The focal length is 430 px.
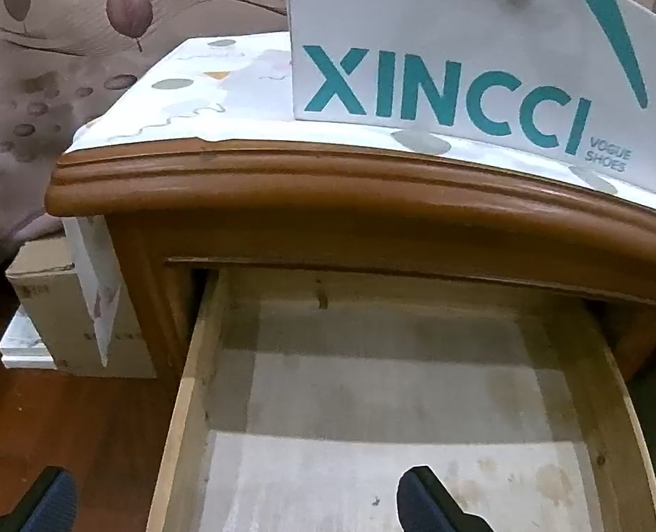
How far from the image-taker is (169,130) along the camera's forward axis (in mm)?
204

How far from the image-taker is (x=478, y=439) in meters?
0.325

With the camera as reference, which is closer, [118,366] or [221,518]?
[221,518]

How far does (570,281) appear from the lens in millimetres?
253

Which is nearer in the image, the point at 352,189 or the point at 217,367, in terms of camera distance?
the point at 352,189

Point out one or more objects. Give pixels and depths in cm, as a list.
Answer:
- drawer (176, 438): 23.3 cm

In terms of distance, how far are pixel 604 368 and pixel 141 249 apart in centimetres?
38.2

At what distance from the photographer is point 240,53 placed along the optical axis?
0.373 meters

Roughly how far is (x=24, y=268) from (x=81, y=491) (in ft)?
1.097

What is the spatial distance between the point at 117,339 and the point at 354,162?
51.5 cm

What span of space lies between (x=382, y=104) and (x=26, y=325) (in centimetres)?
74.8

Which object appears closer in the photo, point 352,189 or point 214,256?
point 352,189

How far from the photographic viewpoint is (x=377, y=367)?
0.372 m

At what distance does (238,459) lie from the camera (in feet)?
0.959

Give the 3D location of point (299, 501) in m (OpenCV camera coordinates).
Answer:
(-0.015, 0.166, 0.272)

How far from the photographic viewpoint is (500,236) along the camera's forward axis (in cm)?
23.4

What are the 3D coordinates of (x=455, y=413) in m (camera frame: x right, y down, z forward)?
(0.113, 0.120, 0.343)

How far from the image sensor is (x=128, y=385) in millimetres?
621
